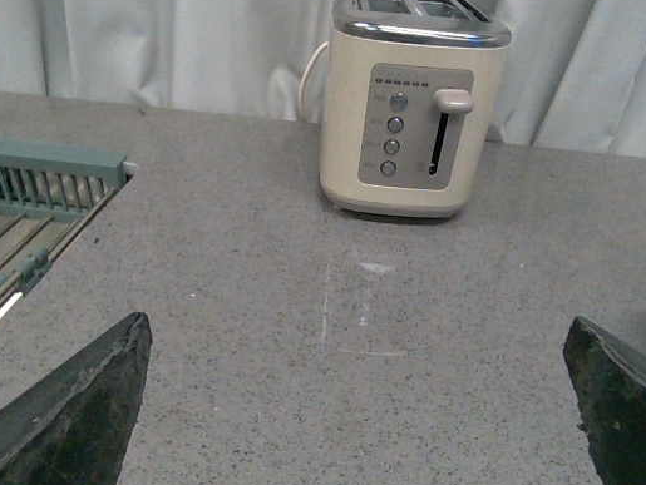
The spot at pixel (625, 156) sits 70.1 cm from the camera.
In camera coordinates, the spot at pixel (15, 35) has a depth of 69.5 cm.
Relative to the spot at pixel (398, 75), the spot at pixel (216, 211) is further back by 9.2 cm.
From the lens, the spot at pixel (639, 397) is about 8.0 cm away.
